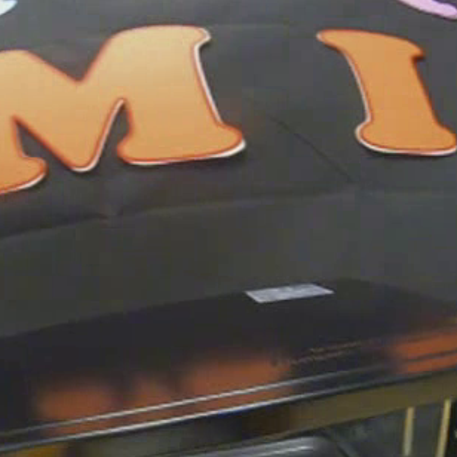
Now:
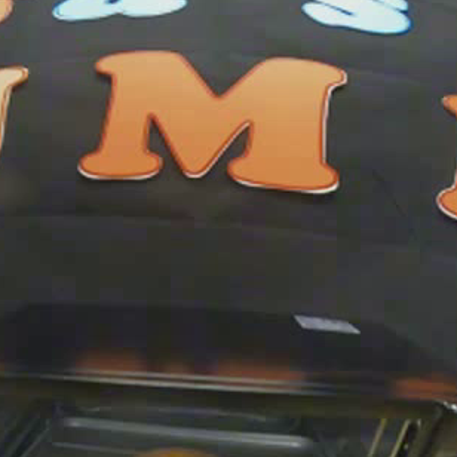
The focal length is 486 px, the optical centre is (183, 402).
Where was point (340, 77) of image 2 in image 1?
[201, 35]
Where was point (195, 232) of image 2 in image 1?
[109, 229]
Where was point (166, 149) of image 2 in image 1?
[44, 148]
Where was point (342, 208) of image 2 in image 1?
[258, 166]
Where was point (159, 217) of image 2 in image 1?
[65, 223]
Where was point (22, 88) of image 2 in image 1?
out of view
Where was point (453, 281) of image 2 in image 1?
[405, 215]
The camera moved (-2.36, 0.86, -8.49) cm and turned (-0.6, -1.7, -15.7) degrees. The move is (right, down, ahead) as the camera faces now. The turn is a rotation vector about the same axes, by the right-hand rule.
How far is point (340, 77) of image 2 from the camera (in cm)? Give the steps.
In image 1: (201, 35)
Lens distortion: too large to triangulate
Estimated depth: about 53.4 cm
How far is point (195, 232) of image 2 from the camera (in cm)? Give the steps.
In image 1: (109, 229)
Lens distortion: too large to triangulate
Estimated depth: about 67.4 cm
